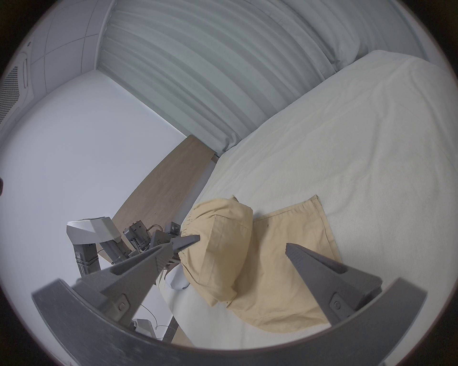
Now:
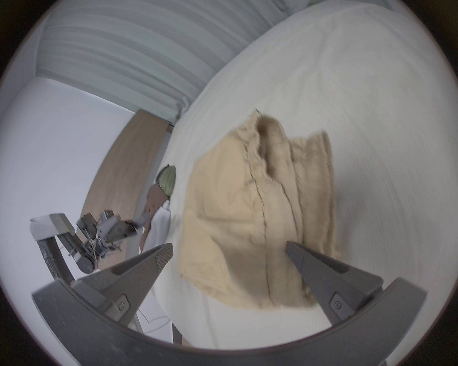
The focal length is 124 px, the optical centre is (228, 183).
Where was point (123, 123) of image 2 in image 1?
[174, 143]
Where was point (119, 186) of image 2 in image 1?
[159, 200]
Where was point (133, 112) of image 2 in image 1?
[185, 136]
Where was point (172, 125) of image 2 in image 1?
[217, 156]
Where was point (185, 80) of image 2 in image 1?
[237, 119]
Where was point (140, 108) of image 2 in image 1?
[191, 134]
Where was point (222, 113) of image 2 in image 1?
[279, 174]
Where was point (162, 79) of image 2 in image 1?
[217, 113]
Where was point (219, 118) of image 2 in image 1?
[275, 178]
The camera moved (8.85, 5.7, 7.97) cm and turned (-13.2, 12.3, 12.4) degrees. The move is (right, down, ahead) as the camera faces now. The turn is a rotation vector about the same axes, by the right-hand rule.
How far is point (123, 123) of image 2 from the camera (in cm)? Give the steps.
Match in image 1: (174, 143)
Lens distortion: too large to triangulate
Depth by eye ≈ 95.6 cm
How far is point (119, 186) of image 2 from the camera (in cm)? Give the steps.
Match in image 1: (159, 200)
Lens distortion: too large to triangulate
Depth by eye ≈ 76.4 cm
